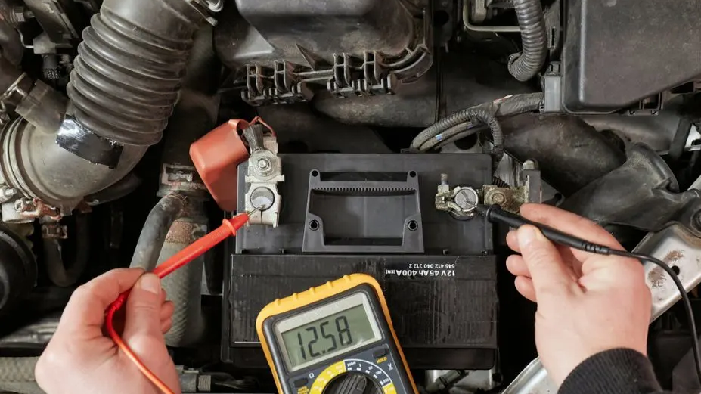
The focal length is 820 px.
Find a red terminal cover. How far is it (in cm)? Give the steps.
Position in the image: (221, 161)
Edges: (218, 206), (224, 123)
Apparent size = sqrt((224 - 218)^2 + (206 - 123)^2) = 83 px
Physical size: about 7.3 cm
Depth = focal length * physical size / apparent size = 820 * 7.3 / 83 = 72.1 cm
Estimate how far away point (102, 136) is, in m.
0.700
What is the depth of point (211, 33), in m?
0.742
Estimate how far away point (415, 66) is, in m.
0.730
